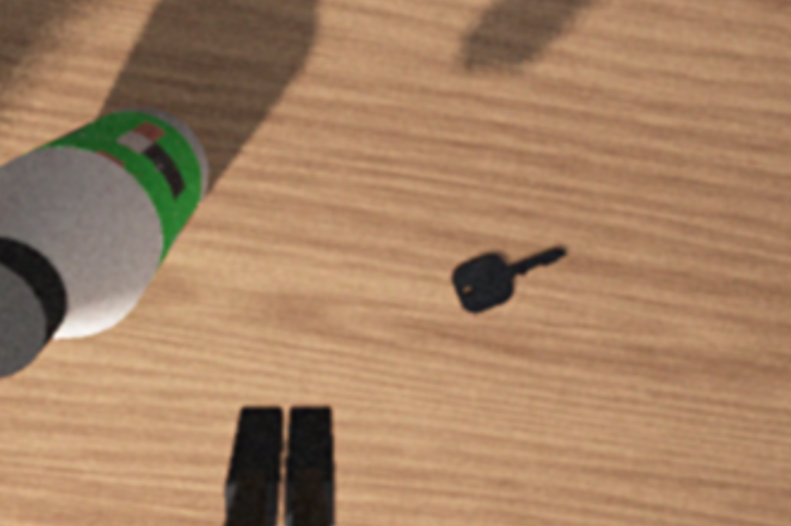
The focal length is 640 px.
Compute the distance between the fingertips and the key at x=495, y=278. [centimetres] Around 15.5 cm to the key at x=495, y=278.
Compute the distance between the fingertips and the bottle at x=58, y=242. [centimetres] Around 7.1 cm to the bottle at x=58, y=242.
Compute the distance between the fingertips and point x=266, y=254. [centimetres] Around 13.2 cm to point x=266, y=254.
